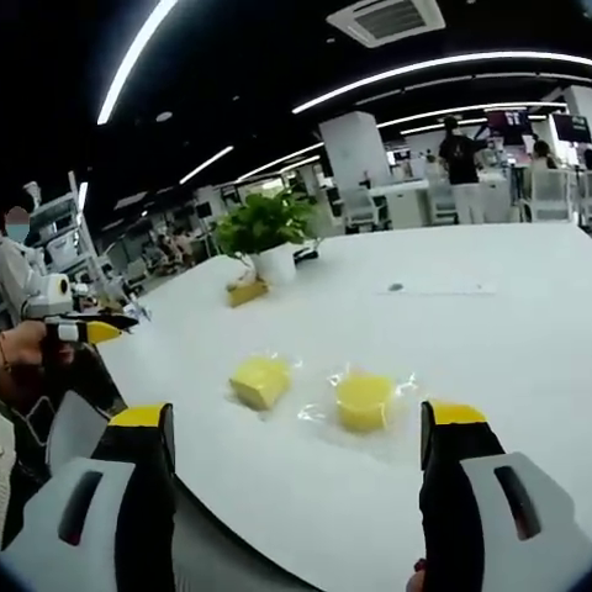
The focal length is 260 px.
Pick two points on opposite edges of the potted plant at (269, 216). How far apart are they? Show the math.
Real size: about 26.1 cm
Edges: (251, 260), (281, 191)
Size in pixels = sqrt((281 - 251)^2 + (260 - 191)^2) = 75 px
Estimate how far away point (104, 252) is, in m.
4.496
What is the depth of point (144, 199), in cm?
487.0
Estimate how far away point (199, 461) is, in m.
0.304
